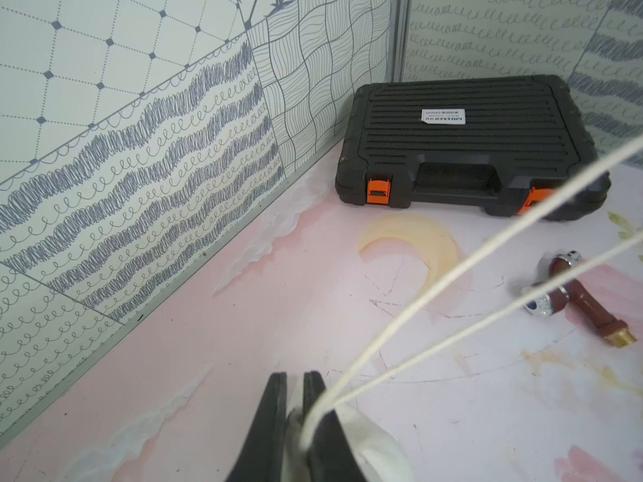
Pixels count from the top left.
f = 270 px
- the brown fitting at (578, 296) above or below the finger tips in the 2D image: above
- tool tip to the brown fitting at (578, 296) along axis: 20.6 centimeters
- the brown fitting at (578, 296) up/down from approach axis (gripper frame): down: 12.9 centimeters
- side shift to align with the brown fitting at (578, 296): right: 35.4 centimeters
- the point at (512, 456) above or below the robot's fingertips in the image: below
